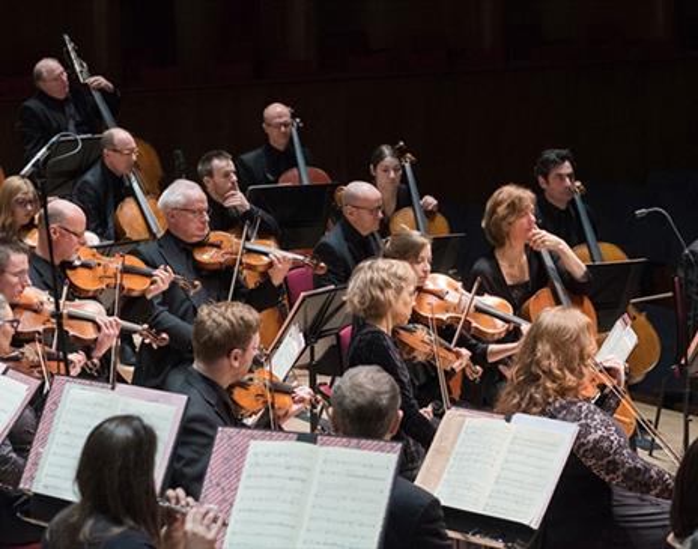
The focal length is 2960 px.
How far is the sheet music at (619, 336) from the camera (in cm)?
1107.0
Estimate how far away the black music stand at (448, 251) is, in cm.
1407.0
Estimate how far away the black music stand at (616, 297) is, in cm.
1357.8
